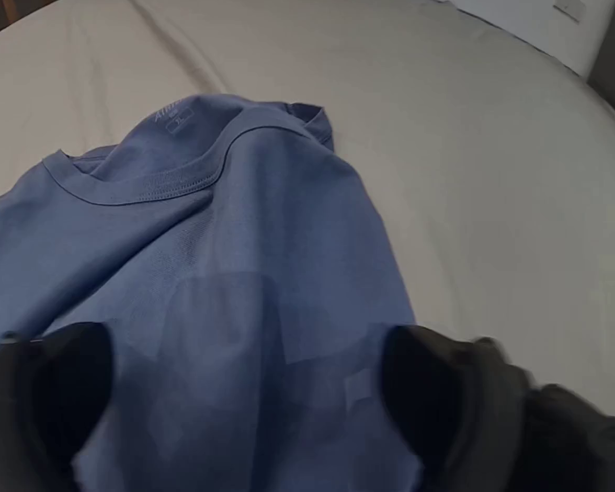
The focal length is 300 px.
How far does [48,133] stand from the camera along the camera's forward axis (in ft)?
0.565

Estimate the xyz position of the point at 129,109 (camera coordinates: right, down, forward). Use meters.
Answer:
(-0.150, -0.113, 0.202)

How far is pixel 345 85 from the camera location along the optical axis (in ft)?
0.894

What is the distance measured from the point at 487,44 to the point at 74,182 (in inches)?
33.06

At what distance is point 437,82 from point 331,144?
231 mm

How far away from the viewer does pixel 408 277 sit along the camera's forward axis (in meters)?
0.169

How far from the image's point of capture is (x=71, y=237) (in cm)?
12.6

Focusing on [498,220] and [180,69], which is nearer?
[498,220]

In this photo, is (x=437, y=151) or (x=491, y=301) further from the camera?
(x=437, y=151)

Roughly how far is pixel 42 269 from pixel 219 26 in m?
0.385

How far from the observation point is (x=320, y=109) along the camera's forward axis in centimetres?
21.9

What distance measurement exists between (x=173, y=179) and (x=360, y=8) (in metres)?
0.580

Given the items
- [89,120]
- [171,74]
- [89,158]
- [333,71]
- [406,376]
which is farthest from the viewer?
[333,71]

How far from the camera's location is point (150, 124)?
0.531 ft

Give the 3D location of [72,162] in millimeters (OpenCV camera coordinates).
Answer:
(-156, -51, 150)

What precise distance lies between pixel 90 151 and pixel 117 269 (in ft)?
0.365

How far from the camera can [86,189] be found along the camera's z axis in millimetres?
141

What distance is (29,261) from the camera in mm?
112

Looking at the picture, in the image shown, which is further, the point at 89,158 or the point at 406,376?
the point at 89,158

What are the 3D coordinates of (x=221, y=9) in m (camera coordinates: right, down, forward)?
(-0.127, -0.384, 0.366)

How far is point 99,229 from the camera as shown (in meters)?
0.131

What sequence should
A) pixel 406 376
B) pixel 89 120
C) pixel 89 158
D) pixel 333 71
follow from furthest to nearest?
pixel 333 71 → pixel 89 120 → pixel 89 158 → pixel 406 376

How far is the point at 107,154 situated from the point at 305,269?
0.504ft
